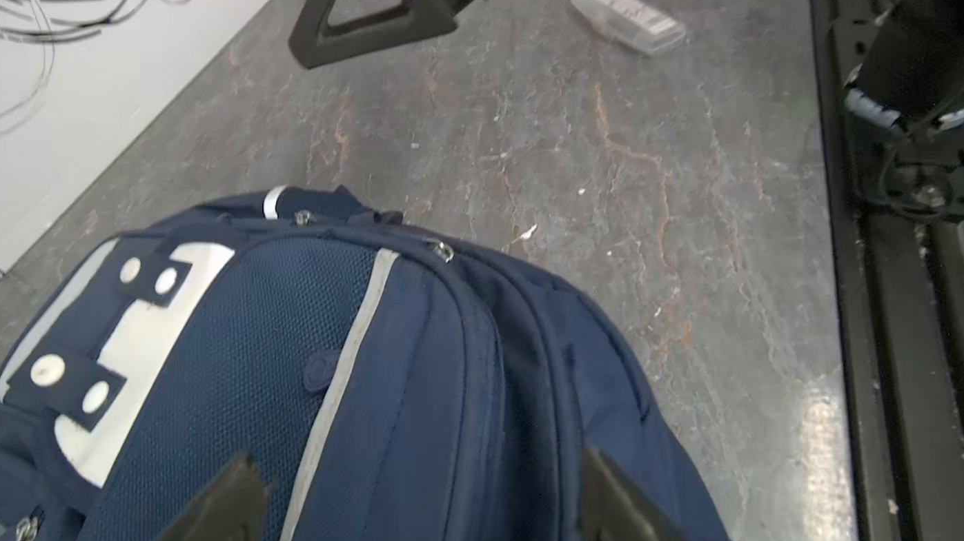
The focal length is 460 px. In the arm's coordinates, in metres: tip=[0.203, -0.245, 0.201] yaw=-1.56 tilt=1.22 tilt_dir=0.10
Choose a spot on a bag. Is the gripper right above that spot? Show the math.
Bag: at (415, 380)
Where the gripper would land: (468, 534)
Gap right in the image ≈ -0.017 m
Gap up in the image ≈ 0.046 m
Image right, in the arm's axes = (cos(yaw), sin(yaw)) = (cos(-1.56), sin(-1.56)) = (0.011, -1.000)
Image up, in the arm's axes = (-sin(yaw), cos(yaw)) = (1.000, 0.011)
Move = gap right * image right + gap up * image up = -0.017 * (0.011, -1.000) + 0.046 * (1.000, 0.011) = (0.046, 0.018) m
New position = tip + move = (0.203, -0.245) + (0.046, 0.018) = (0.249, -0.227) m
Distance to move = sqrt(0.046^2 + 0.018^2) = 0.049 m
Lined up (within 0.02 m)? 0.049 >= 0.02, so no
